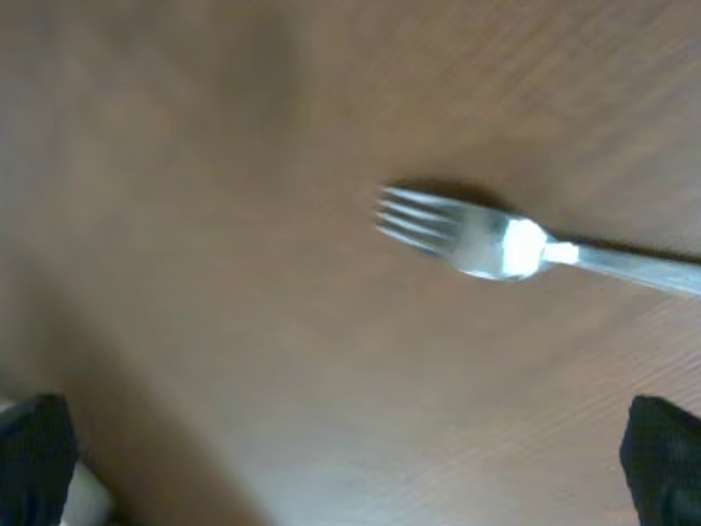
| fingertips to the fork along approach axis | 5.0 in |
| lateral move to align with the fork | right by 2.3 in |
